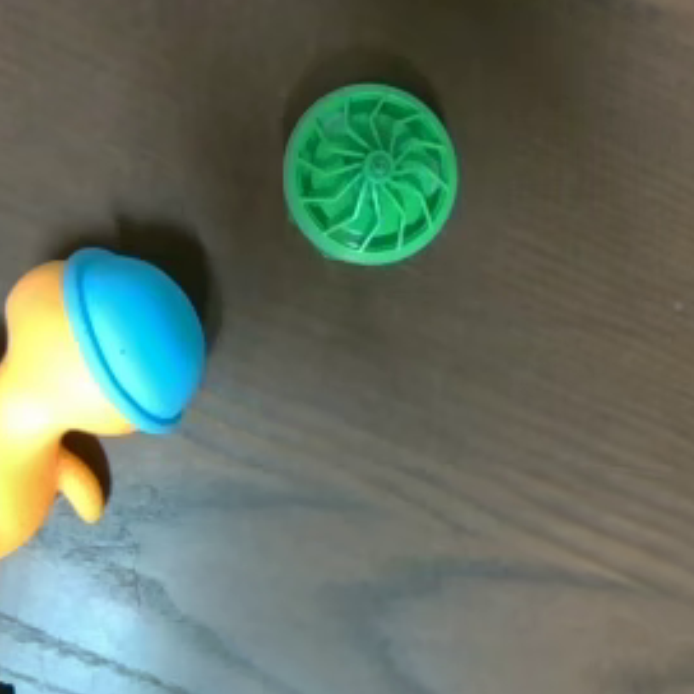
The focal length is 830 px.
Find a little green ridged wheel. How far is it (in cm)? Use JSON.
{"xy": [371, 169], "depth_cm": 23.8}
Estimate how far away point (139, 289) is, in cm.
21.9
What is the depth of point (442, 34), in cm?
26.3
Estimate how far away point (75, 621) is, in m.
0.270
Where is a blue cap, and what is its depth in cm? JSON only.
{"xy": [131, 315], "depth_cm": 21.6}
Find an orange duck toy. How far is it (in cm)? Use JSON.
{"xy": [98, 373], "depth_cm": 21.3}
